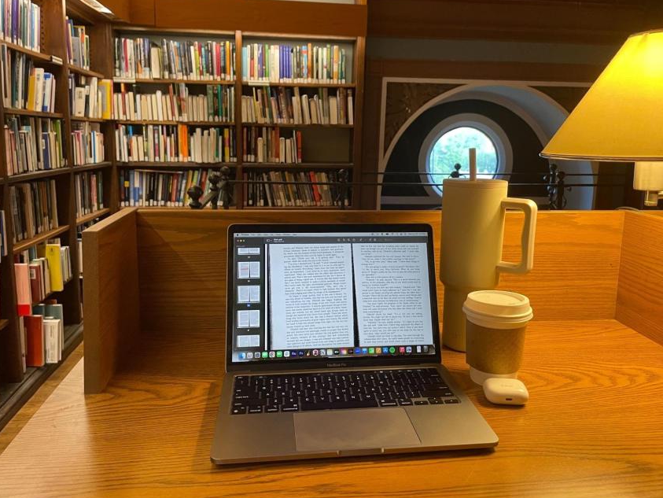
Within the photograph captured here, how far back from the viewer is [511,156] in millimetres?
6573

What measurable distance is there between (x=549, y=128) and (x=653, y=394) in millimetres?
5769

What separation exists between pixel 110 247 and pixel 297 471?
0.54 meters

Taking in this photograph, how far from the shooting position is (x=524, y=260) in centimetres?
111

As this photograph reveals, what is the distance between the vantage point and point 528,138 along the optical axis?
658 cm

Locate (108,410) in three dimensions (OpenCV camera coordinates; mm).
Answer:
(-361, 261, 945)

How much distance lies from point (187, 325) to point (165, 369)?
206mm

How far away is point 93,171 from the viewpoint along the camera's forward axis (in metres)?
4.15

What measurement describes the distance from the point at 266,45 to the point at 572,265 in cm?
348

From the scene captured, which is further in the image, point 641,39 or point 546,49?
point 546,49

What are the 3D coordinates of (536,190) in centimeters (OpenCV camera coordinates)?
(240, -68, 661)

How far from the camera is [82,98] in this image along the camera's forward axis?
149 inches

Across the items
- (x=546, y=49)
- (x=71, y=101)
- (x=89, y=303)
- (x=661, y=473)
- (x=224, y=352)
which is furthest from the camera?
(x=546, y=49)

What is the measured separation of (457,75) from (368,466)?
4750mm

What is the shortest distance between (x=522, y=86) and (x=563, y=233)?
13.8 feet

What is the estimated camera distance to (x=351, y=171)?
15.4 feet

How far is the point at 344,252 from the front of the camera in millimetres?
1090

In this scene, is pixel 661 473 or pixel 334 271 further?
pixel 334 271

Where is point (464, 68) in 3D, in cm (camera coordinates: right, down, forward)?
(118, -161, 504)

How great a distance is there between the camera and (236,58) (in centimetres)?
420

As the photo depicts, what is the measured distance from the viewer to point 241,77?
4220 mm

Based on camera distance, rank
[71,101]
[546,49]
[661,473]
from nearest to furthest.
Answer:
[661,473] < [71,101] < [546,49]
